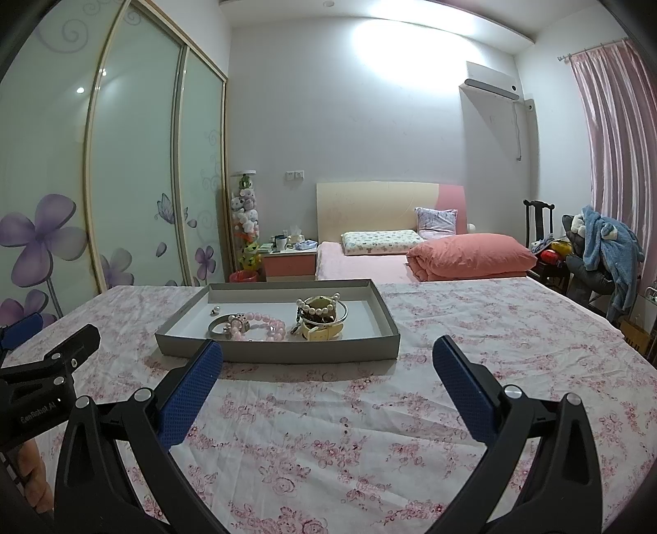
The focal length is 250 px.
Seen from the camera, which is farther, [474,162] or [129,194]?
[474,162]

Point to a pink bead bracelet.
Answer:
(262, 324)

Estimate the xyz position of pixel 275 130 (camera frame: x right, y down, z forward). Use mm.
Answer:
(-498, -1298, 2124)

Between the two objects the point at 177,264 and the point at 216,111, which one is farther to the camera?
the point at 216,111

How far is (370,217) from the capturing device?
2264 mm

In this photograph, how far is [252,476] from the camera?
140 millimetres

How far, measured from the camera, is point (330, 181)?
7.413 ft

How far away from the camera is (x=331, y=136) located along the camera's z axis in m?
2.15

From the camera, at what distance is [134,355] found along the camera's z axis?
276 millimetres

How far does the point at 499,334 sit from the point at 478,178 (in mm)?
2548

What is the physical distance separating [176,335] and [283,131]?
2275mm

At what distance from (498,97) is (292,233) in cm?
287.7

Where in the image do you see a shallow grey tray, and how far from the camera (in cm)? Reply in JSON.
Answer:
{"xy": [279, 353], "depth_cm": 28.3}

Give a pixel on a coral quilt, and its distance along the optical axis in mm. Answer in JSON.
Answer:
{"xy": [468, 254], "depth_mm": 1163}

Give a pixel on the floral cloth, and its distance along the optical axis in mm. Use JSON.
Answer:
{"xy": [472, 328], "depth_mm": 335}

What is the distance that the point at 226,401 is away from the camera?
22.3 centimetres

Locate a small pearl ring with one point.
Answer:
(214,311)

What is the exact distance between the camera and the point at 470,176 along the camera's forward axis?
221.8cm

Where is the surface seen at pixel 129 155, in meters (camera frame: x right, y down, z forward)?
(-1.038, -0.581, 0.927)

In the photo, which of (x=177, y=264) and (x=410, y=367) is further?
(x=177, y=264)

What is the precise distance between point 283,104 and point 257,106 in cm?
25.5

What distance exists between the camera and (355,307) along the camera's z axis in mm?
437
